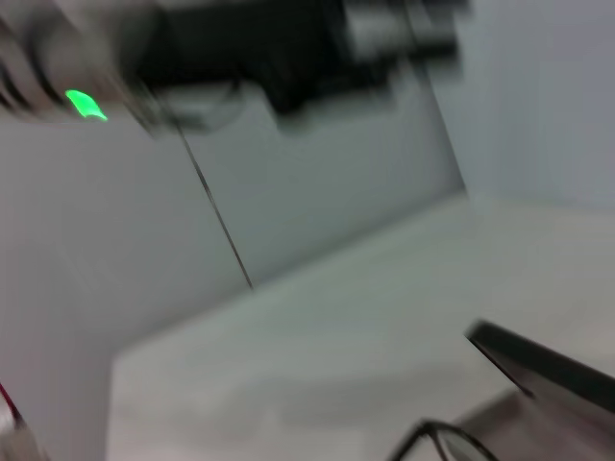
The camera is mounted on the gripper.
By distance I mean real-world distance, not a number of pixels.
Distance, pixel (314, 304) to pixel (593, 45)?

411 mm

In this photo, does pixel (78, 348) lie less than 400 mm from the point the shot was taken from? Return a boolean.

False

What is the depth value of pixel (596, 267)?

546 mm

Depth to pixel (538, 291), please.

545 mm

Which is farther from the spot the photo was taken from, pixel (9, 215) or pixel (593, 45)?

Pixel (9, 215)

